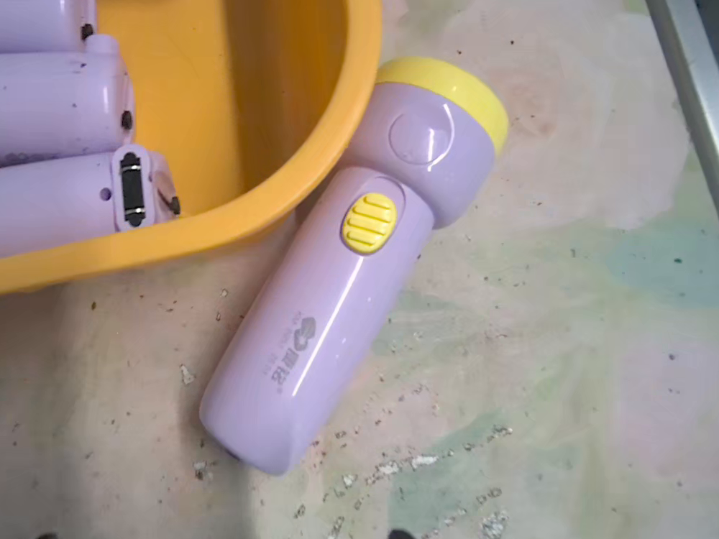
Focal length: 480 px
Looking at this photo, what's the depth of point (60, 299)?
around 0.159 m
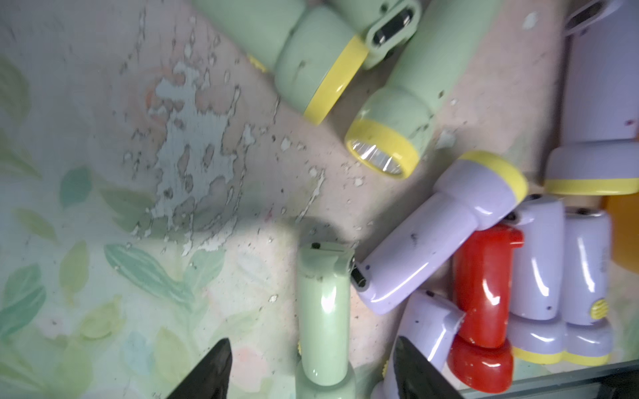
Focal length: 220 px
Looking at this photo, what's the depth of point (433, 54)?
around 0.117 m
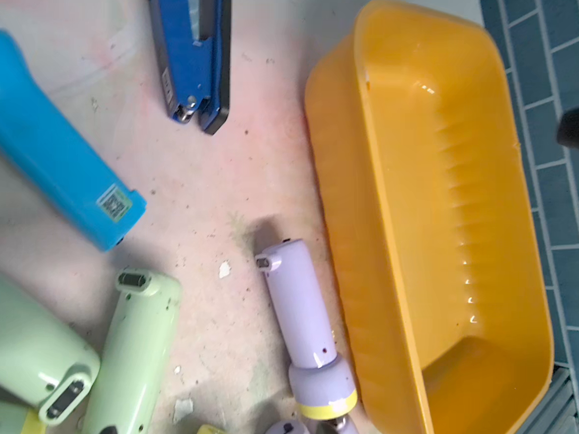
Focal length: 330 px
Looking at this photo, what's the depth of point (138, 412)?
around 0.152 m
